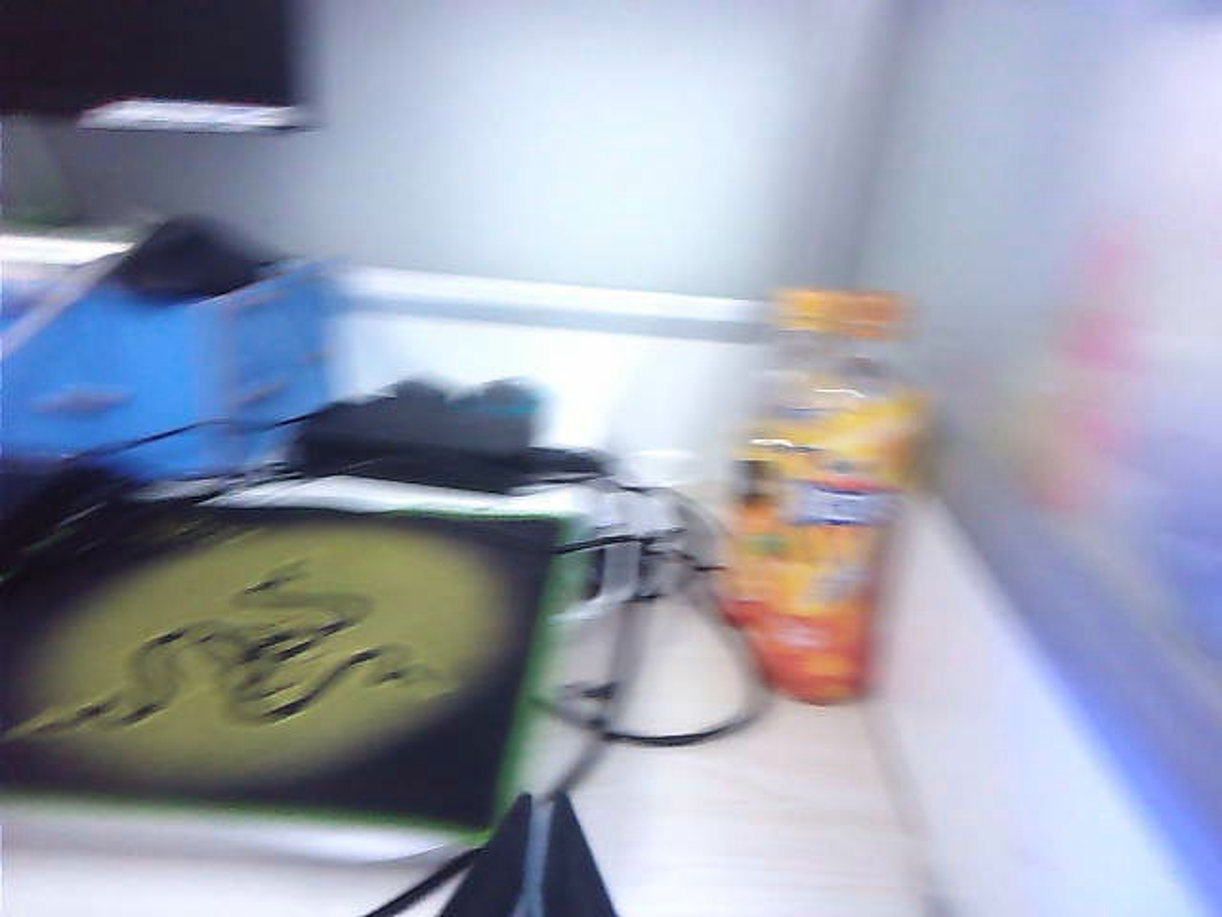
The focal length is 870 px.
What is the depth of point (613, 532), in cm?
57.5
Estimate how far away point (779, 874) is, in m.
0.384
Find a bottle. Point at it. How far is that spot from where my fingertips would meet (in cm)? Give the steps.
Where the fingertips would meet: at (540, 794), depth ≈ 9.6 cm
Bottle: at (825, 457), depth ≈ 45.2 cm
Forward = object depth - fingertip depth = 45.2 - 9.6 = 35.6 cm
Right of the fingertips ≈ 11.5 cm
Down from the fingertips ≈ -3.6 cm
Total distance = √(forward² + right² + down²) = √(35.6² + 11.5² + (-3.6)²) = 37.6 cm
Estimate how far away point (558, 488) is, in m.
0.580
